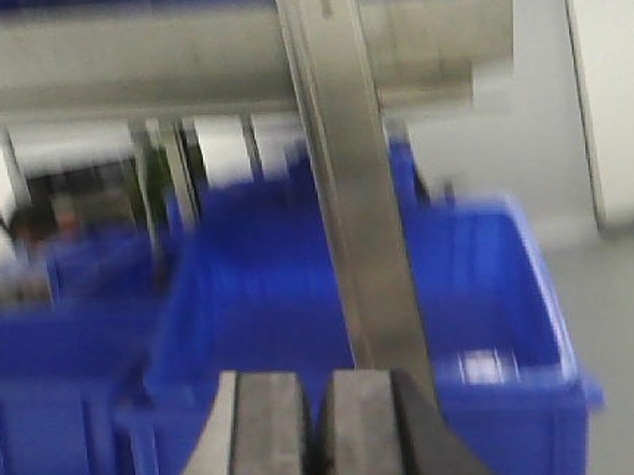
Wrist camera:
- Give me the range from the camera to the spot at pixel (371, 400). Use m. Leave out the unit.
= 0.107
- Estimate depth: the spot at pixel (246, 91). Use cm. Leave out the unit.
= 60.7
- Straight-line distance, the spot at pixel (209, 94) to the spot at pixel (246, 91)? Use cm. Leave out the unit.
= 3.2
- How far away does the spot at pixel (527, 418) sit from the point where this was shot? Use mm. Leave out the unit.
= 678
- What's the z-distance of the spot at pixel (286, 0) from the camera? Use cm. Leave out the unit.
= 54.7
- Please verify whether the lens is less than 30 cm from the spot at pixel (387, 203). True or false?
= False.
